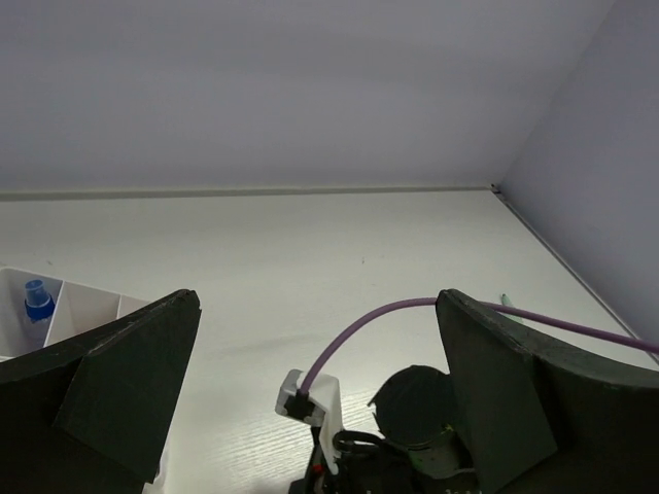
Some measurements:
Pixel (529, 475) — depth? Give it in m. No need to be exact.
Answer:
0.08 metres
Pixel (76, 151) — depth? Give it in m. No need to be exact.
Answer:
0.63 metres
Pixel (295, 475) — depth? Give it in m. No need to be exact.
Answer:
0.43 metres
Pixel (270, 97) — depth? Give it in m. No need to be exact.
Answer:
0.67 metres
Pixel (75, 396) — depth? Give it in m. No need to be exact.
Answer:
0.08 metres
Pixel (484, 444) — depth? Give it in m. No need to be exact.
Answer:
0.11 metres
